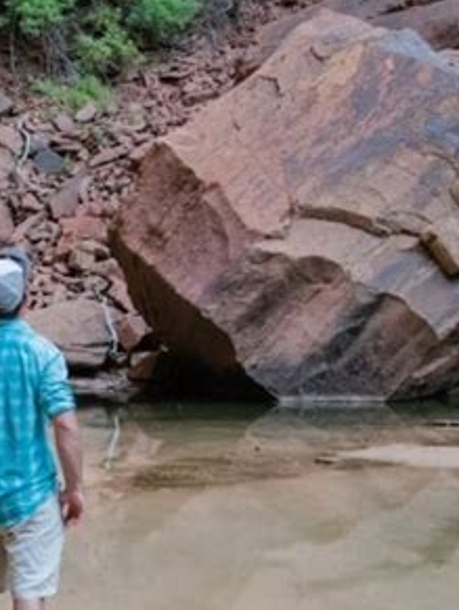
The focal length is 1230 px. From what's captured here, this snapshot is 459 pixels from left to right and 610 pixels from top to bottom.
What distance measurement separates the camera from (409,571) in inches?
200

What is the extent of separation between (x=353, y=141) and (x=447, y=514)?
496 cm

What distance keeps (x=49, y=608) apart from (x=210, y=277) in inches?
213

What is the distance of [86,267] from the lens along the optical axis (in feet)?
42.1

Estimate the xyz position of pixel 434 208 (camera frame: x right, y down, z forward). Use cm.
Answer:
(167, -78, 999)

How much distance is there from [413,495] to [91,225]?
7843mm

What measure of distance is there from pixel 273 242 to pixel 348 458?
2.70 meters

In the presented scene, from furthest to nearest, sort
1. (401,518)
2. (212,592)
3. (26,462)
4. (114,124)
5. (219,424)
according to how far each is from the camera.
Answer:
(114,124) > (219,424) > (401,518) > (212,592) > (26,462)

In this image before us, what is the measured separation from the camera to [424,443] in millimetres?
8094

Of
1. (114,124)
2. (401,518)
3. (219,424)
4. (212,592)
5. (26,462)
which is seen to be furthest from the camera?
(114,124)

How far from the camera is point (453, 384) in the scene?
1037 centimetres

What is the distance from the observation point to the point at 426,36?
12999 mm

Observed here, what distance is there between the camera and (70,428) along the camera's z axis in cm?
353

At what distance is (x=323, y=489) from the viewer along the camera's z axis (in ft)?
22.0

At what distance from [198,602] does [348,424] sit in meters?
4.42

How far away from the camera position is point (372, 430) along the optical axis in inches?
343

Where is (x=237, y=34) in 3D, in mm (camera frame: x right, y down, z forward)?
(117, -3782, 17175)

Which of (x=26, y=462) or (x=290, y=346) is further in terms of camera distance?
(x=290, y=346)

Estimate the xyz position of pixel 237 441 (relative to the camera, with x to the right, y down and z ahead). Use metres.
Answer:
(0.06, 0.94, 8.47)

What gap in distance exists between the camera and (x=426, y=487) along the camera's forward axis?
6655 mm

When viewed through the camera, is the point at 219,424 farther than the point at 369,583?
Yes

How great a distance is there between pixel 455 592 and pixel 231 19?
44.9 feet

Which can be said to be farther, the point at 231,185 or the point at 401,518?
the point at 231,185
